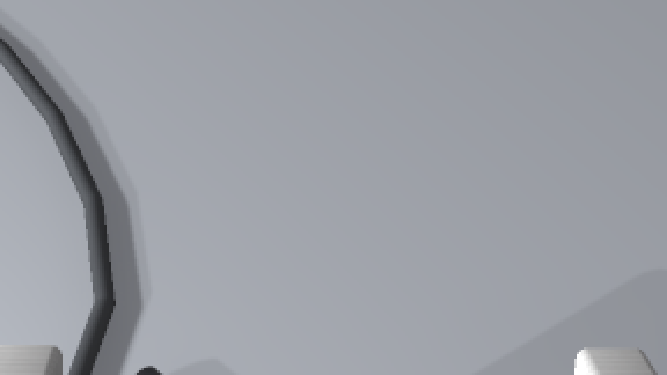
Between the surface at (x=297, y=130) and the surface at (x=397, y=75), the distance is 2 cm.
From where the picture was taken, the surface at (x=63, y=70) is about 24 cm away.
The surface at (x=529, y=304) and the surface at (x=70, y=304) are 8 cm apart.
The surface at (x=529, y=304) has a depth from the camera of 20 cm.
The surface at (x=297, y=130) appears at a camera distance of 23 cm.
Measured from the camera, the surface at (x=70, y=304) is 21 cm away.
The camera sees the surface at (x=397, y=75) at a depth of 23 cm.
